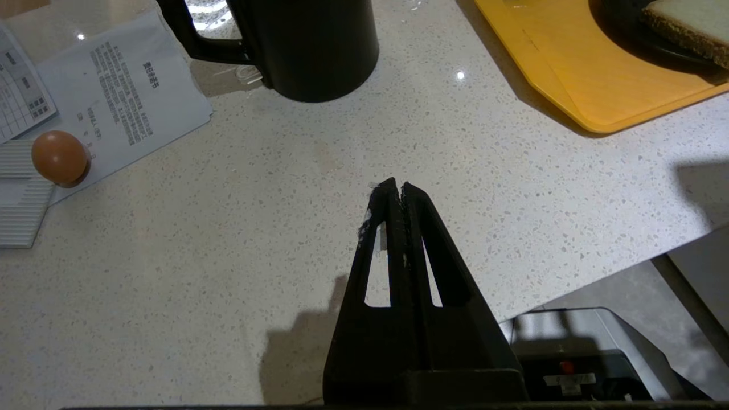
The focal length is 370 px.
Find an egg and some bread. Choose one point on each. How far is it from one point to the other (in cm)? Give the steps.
Egg: pixel (59, 157), depth: about 37.4 cm
Bread: pixel (689, 21), depth: about 35.7 cm
Offset across the image: about 63.8 cm
Depth offset = 37.4 - 35.7 = 1.7 cm
Distance = sqrt(offset across the image^2 + depth offset^2) = sqrt(63.8^2 + 1.7^2) = 63.8 cm
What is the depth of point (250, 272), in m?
0.341
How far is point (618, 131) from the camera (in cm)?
35.5
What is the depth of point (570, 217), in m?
0.329
